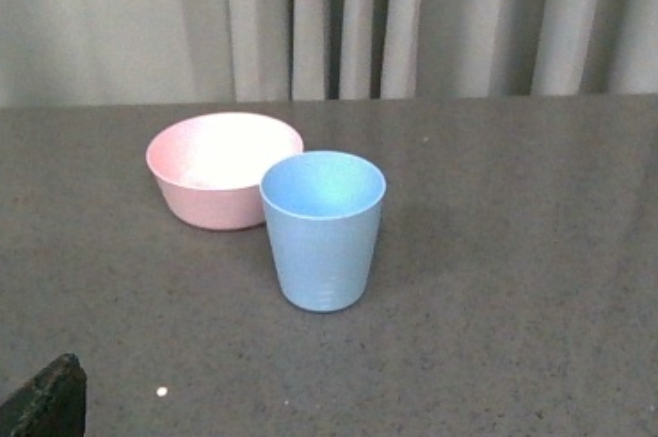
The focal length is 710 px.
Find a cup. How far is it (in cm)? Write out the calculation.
Position in the image: (322, 196)
Edges: (323, 151), (323, 311)
Apparent span = 311 - 151 = 160 px
Real span ≈ 10.3 cm
Depth = focal length × real span / apparent span = 710 × 10.3 / 160 = 45.7 cm
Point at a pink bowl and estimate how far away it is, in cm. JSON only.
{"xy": [207, 160], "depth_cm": 58.4}
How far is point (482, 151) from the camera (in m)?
0.620
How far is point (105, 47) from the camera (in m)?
0.688
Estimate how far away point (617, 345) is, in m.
0.421
